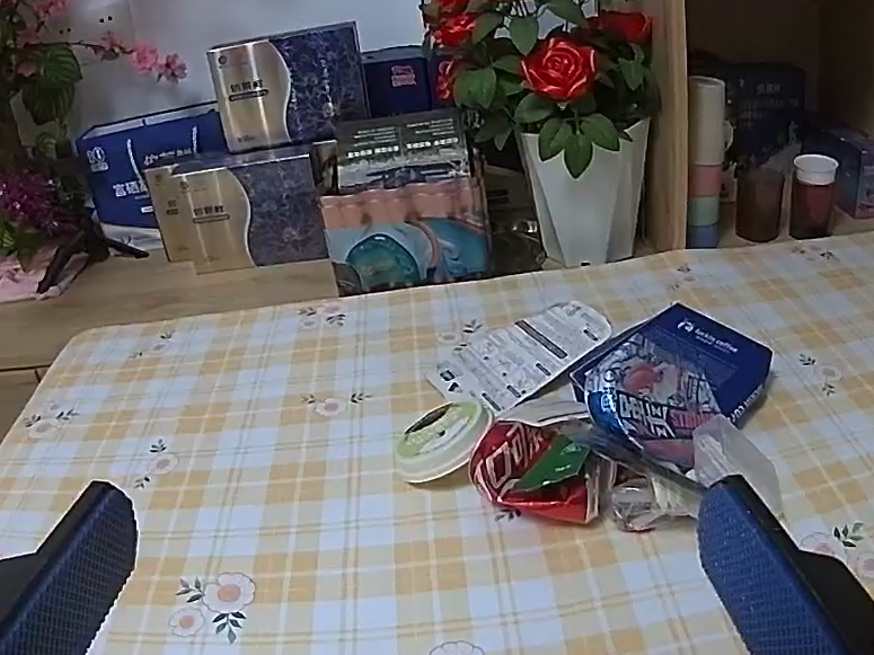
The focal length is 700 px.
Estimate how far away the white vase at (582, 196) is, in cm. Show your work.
Real size ≈ 13.8 cm
Edges: (534, 201), (641, 191)
Size in pixels = √((641 − 534)² + (201 − 191)²) = 107 px
Distance from the camera = focal length × real size ÷ size in pixels = 700 × 13.8 ÷ 107 = 90.3 cm
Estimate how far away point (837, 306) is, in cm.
67.8
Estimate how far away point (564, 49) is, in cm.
70.6
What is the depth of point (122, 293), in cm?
101.2
